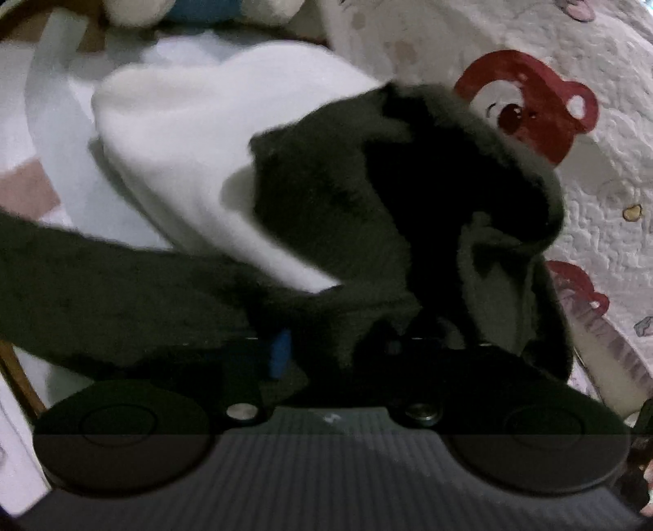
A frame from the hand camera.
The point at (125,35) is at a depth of 0.257 meters.
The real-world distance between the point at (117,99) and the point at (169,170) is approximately 0.077 meters.
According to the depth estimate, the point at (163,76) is 0.162 meters from the camera.
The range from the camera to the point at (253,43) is 0.387 meters.
